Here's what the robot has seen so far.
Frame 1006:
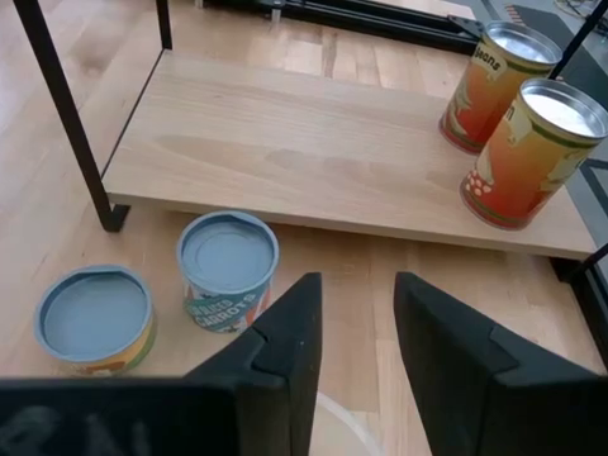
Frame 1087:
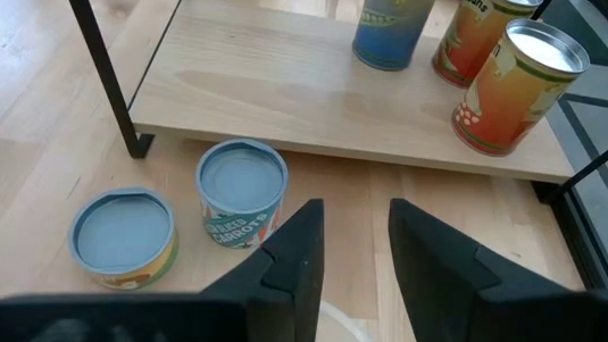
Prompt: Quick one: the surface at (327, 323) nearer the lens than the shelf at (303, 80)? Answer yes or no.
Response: yes

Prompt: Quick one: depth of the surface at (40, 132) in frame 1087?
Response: 329 mm

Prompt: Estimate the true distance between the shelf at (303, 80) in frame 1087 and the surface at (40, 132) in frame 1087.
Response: 234 mm

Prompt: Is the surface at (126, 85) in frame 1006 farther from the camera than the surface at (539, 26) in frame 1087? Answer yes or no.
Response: yes

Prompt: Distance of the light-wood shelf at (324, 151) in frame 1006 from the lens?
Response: 359 mm

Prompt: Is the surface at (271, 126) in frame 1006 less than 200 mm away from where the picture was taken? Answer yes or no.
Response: no

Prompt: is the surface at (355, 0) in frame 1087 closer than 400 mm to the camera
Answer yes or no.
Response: no

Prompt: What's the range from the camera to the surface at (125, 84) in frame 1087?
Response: 376 mm

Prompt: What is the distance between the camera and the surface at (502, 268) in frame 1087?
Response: 64 mm

